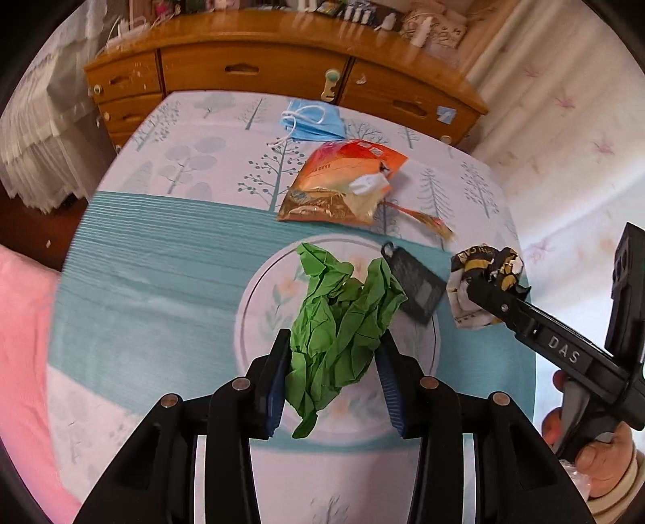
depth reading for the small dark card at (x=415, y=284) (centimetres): 26.5
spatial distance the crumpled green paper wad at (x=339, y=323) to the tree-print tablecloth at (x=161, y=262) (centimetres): 21.1
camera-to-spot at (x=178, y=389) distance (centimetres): 17.2
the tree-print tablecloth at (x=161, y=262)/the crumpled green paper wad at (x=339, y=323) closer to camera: crumpled green paper wad
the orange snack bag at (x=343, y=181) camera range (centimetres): 27.1
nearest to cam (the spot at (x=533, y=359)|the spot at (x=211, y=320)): spot at (x=211, y=320)
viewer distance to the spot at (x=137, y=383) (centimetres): 16.2
